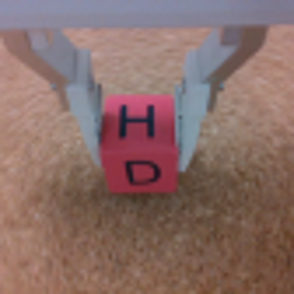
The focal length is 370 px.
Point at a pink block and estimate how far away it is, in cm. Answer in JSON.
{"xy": [138, 148], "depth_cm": 16.7}
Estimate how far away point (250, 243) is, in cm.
17.8
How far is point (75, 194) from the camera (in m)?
0.20
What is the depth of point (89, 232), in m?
0.19
